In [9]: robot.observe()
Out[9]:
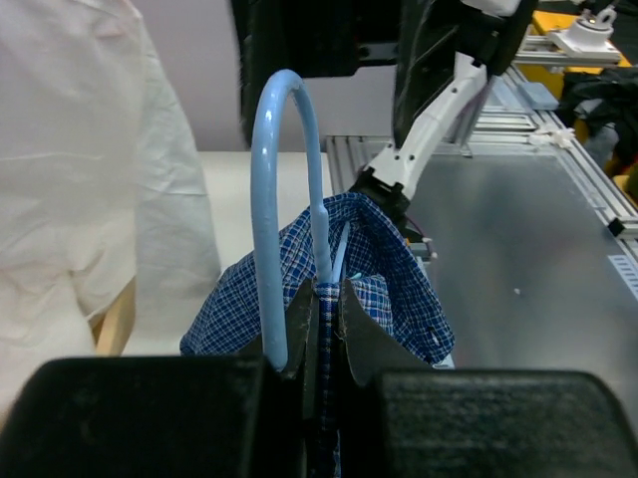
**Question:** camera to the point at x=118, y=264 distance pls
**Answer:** I'd estimate 492 mm.

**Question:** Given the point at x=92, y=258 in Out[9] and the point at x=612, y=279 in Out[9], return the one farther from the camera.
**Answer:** The point at x=612, y=279 in Out[9] lies farther out.

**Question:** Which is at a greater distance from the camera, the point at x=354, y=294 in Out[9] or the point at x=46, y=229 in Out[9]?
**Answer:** The point at x=46, y=229 in Out[9], it's more distant.

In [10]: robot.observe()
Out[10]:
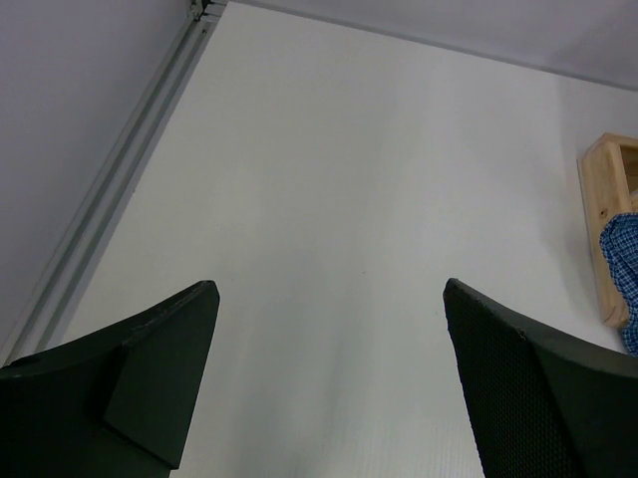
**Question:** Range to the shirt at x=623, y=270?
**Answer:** About 384 mm.

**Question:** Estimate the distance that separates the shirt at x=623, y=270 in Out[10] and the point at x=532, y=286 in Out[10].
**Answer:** ~84 mm

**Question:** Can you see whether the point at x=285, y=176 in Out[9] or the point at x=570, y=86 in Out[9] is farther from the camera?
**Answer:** Probably the point at x=570, y=86 in Out[9].

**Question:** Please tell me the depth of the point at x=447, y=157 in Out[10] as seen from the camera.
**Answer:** Around 501 mm.

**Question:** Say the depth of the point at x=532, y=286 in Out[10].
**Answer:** About 431 mm from the camera.

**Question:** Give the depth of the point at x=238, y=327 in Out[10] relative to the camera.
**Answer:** 378 mm from the camera.

